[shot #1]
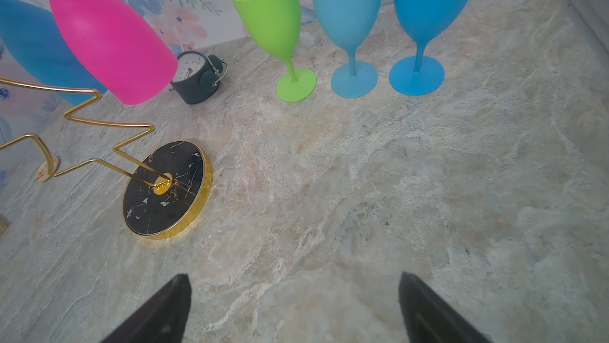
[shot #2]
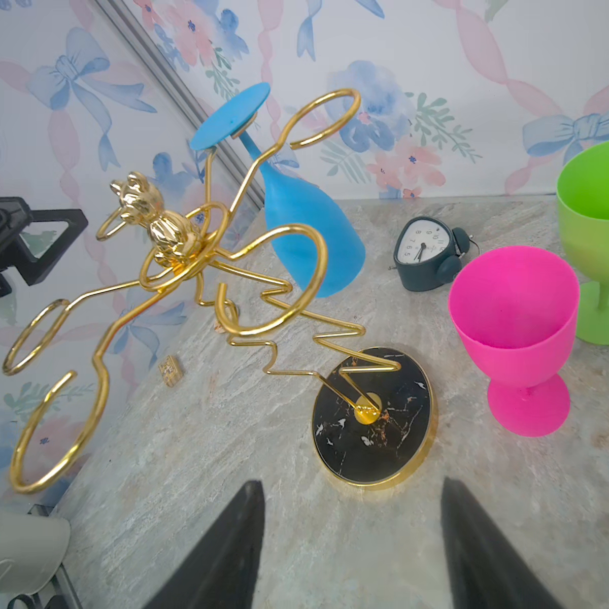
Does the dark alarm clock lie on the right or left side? Right
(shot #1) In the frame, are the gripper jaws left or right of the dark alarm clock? Right
